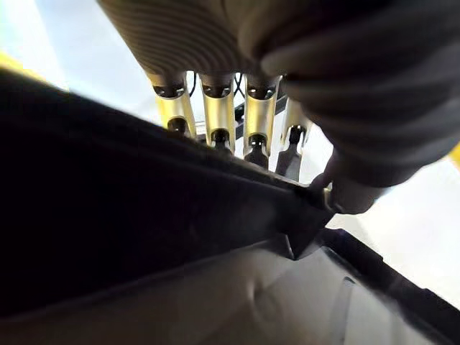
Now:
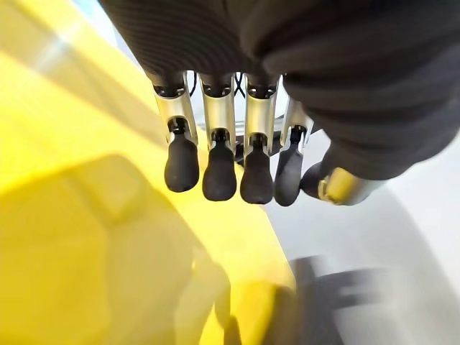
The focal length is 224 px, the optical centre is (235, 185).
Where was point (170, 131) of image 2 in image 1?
moved
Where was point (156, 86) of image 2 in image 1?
on the gripper
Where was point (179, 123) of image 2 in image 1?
on the gripper
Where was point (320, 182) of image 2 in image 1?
on the gripper
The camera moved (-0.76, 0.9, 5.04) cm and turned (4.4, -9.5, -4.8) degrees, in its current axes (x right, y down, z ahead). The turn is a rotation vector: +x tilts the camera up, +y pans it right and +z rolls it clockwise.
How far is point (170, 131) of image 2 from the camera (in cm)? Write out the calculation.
Same point in image 1: it moved, so can't triangulate
Depth by eye ≈ 11.9 cm
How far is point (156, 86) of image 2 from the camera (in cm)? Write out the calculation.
Same point in image 1: it moves with the camera, so can't triangulate
Depth by eye ≈ 10.3 cm
